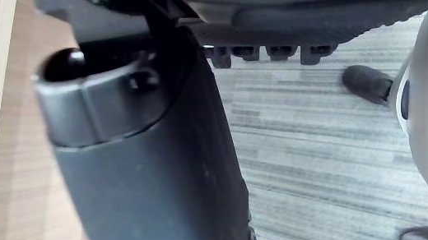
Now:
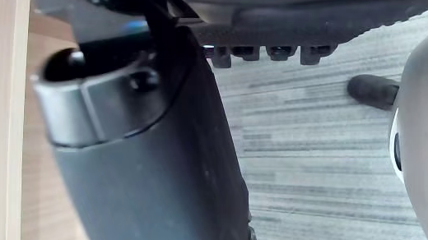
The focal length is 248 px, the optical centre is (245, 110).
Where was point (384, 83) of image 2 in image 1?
[379, 76]
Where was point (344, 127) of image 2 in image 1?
[332, 114]
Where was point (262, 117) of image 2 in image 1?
[254, 94]
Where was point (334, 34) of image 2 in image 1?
on the gripper
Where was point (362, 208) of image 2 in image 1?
[336, 193]
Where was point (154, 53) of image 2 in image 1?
on the gripper
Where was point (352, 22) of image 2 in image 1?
on the gripper
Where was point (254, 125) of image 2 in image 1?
[244, 101]
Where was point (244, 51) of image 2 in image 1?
on the gripper
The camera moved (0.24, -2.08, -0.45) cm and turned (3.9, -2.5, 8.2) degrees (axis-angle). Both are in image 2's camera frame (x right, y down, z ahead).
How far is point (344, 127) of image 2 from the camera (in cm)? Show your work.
In image 1: (332, 114)
Lens distortion: small
Without the rotation = (332, 114) rotated by (-3.9, 2.5, -8.2) degrees = (345, 118)
Parallax in y = 118 − 127 = -9 px, too small to triangulate
Depth by eye ≈ 55.9 cm
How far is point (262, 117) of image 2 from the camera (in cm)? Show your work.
In image 1: (254, 94)
Lens distortion: small
Without the rotation = (254, 94) rotated by (-3.9, 2.5, -8.2) degrees = (264, 109)
Parallax in y = 109 − 117 = -8 px, too small to triangulate
Depth by eye ≈ 65.8 cm
